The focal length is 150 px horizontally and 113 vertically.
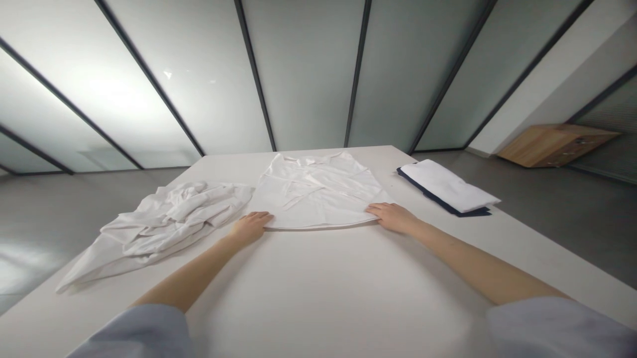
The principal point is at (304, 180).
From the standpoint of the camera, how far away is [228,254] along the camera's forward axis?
1.106 ft

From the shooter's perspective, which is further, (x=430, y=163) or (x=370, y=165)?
(x=370, y=165)

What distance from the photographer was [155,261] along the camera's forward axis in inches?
14.91

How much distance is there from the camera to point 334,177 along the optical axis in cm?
68.0

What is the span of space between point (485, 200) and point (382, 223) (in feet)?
1.10

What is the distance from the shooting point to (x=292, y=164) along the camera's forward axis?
81.1cm

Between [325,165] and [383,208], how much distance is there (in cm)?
41.3

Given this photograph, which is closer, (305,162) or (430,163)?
(430,163)

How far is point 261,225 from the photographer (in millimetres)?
427

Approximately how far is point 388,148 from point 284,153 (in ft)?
2.03

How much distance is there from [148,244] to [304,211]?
41.7 centimetres

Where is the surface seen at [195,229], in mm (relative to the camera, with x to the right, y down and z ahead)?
(-304, 182, 432)

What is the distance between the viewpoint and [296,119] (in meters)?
1.89

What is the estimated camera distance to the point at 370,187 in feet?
1.98

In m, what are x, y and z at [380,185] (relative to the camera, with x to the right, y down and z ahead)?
(0.303, 0.028, 0.618)

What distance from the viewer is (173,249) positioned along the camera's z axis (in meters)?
0.40

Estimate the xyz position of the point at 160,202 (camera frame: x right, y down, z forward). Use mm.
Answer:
(-515, 105, 551)

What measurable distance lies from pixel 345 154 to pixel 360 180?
0.29m

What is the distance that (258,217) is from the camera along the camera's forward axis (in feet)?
1.44

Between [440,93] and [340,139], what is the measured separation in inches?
47.15
